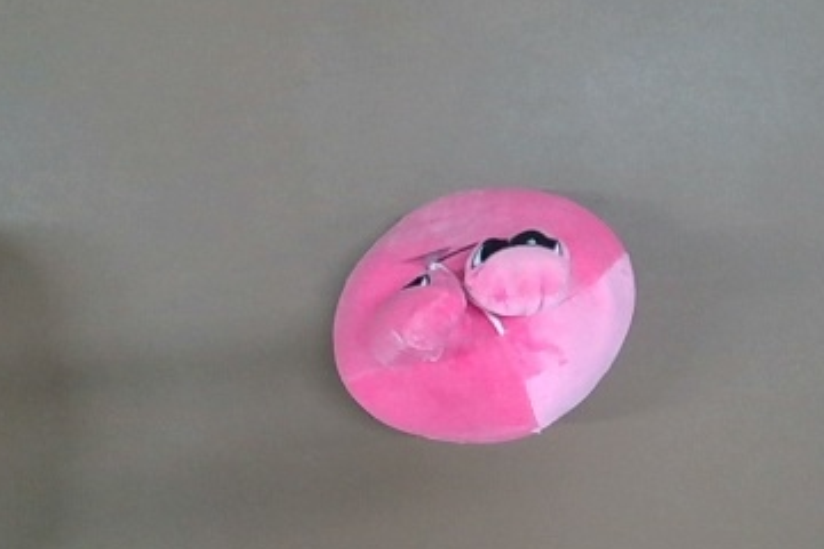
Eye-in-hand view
* **the plush_width (centimetres):** 17.8
* **the plush distance from lens (centimetres):** 46.7
